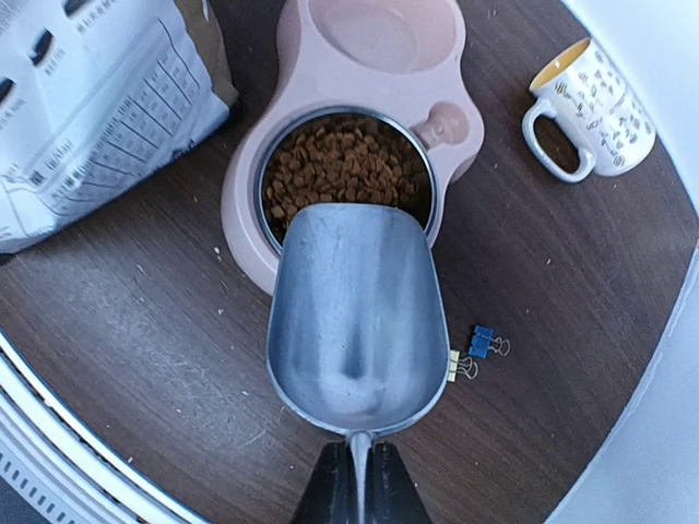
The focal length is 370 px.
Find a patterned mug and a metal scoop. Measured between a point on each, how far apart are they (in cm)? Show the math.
Patterned mug: pixel (581, 90), depth ≈ 26.3 cm
Metal scoop: pixel (357, 343), depth ≈ 11.9 cm
Difference across the image ≈ 26.8 cm
Depth difference = 26.3 − 11.9 = 14.4 cm
Straight-line distance = √(difference across the image² + depth difference²) = √(26.8² + 14.4²) = 30.4 cm
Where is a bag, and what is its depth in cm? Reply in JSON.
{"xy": [115, 86], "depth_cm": 10.6}
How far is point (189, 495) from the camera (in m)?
0.243
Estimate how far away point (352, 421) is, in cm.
9.8
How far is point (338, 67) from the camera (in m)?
0.229
